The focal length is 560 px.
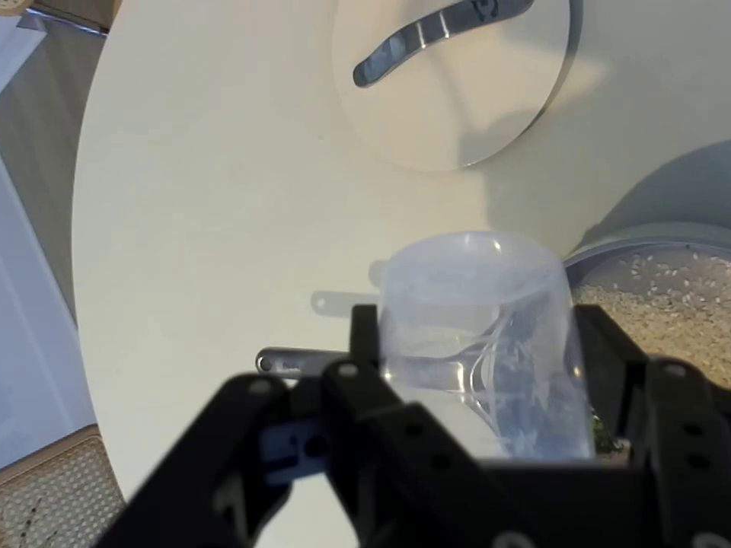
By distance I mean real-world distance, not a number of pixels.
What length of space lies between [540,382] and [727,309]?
29.9cm

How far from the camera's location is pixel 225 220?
2.057 ft

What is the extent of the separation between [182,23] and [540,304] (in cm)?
57.3

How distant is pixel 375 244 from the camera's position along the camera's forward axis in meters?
0.53

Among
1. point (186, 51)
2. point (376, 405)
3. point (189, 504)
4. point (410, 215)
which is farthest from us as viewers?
point (186, 51)

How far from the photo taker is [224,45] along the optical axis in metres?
0.58

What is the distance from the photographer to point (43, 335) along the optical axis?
208.0 cm

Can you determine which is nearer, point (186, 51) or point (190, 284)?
point (186, 51)

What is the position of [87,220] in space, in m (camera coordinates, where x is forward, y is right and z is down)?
(0.765, -0.378, -0.073)

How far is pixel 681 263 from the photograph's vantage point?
38.4 cm

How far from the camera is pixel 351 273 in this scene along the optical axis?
0.55 meters

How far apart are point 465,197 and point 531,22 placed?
0.14 metres

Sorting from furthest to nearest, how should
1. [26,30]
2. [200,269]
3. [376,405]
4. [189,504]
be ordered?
1. [26,30]
2. [200,269]
3. [376,405]
4. [189,504]

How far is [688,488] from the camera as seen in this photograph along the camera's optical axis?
3.14 inches

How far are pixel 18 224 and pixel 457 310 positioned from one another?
2430 millimetres

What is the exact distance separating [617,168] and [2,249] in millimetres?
2272

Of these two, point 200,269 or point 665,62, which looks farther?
point 200,269

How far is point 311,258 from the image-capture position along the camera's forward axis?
0.57 meters

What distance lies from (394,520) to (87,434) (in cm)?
117.9

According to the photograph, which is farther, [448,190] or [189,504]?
[448,190]

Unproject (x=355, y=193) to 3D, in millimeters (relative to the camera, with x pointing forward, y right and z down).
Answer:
(530, -10, -76)

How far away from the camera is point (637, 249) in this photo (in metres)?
0.40

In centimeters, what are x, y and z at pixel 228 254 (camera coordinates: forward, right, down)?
(63.5, -15.5, -2.2)
